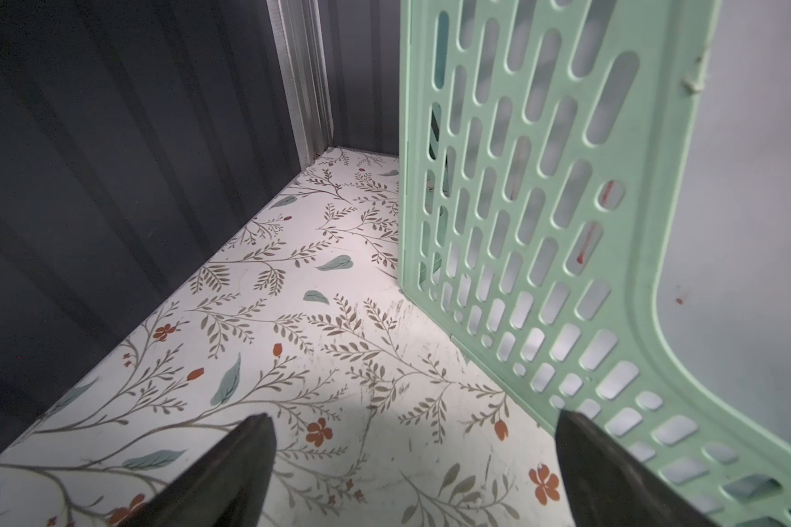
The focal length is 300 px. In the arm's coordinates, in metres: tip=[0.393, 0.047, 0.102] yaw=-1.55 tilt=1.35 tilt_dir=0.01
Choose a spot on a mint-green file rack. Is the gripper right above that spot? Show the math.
Mint-green file rack: at (540, 223)
Spot straight below the gripper: (403, 510)
Offset right in the picture ≈ 0.053 m
Offset up in the picture ≈ 0.065 m
Picture right, in the arm's axes = (cos(yaw), sin(yaw)) = (cos(-1.55), sin(-1.55)) = (0.021, -1.000)
Picture up, in the arm's axes = (-sin(yaw), cos(yaw)) = (1.000, 0.021)
Move = offset right * picture right + offset up * picture up = 0.053 * (0.021, -1.000) + 0.065 * (1.000, 0.021) = (0.066, -0.052) m
New position = tip + move = (0.393, 0.047) + (0.066, -0.052) = (0.459, -0.005) m
Distance to move = sqrt(0.066^2 + (-0.052)^2) = 0.084 m
Lined up (within 0.02 m)? 0.084 >= 0.02, so no
